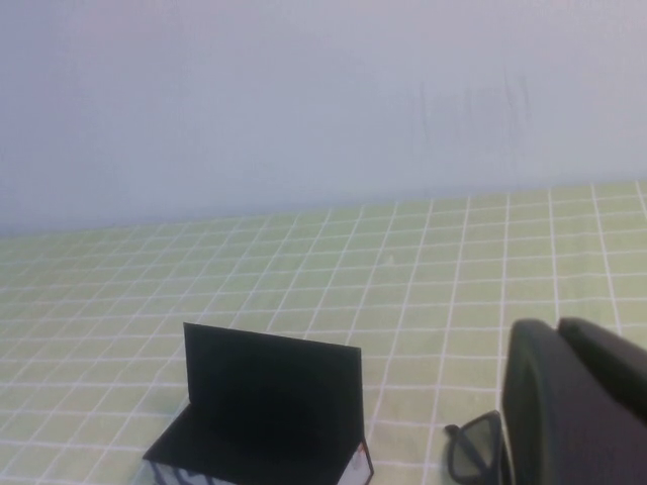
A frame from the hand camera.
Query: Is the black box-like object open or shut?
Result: It looks open, with its lid upright.
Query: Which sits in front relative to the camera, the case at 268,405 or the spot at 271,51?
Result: case at 268,405
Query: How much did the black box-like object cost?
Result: Can't tell from the photo.
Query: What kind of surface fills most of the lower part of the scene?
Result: It is a pale beige surface marked with a grid of white lines, like a tiled floor.
